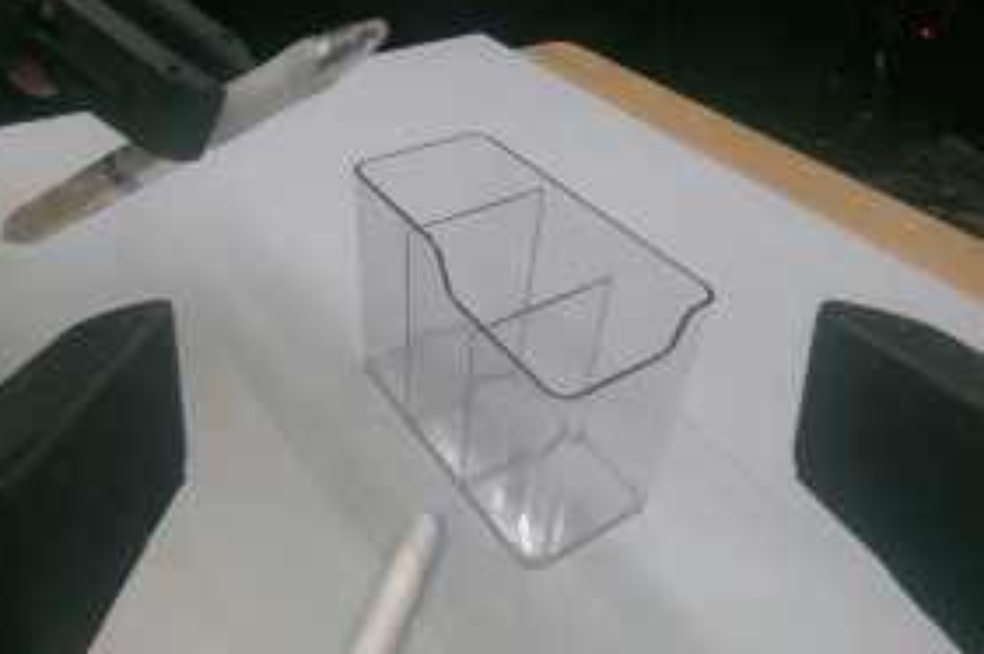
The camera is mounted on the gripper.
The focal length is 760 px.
How broad is the organizer at pixel (x=537, y=316)? I need it in centimetres. -> The breadth of the organizer at pixel (x=537, y=316) is about 15.2 centimetres.
Looking at this photo, what's the depth of the white pen at pixel (x=302, y=71)? I need it in centimetres. -> The camera is separated from the white pen at pixel (x=302, y=71) by 16.3 centimetres.
